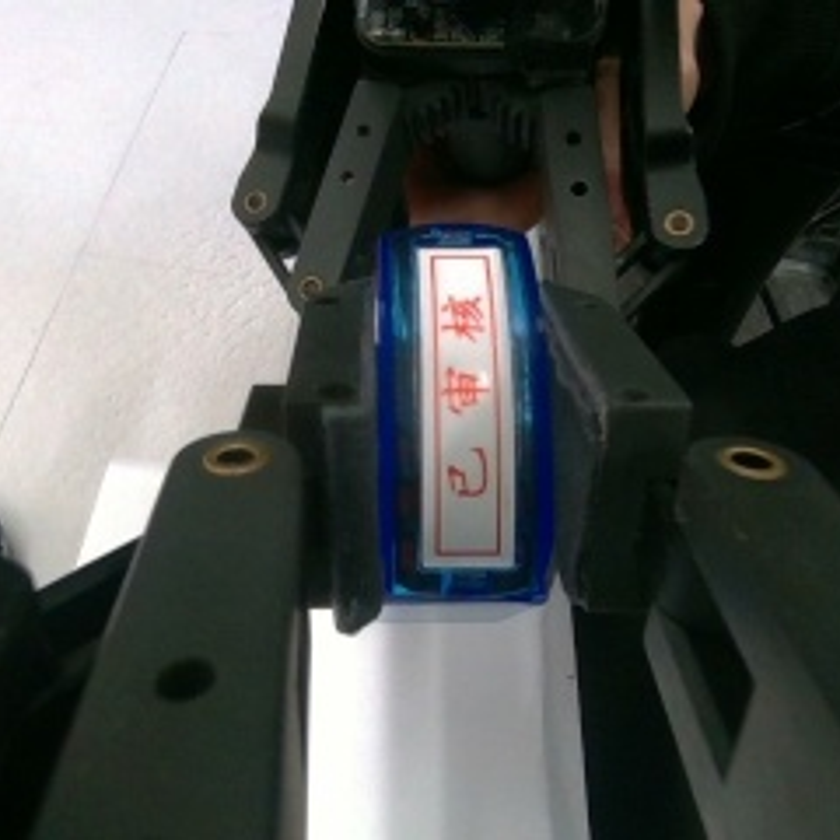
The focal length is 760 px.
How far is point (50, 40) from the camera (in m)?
0.40
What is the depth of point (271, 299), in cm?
31.4
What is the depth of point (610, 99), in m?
0.15
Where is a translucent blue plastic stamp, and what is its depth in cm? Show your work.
Location: (463, 351)
Edges: (465, 225), (465, 600)
Span in the image = 600 - 225 = 375 px
Real span ~ 5.5 cm
Depth = focal length * real span / span in the image = 760 * 5.5 / 375 = 11.1 cm
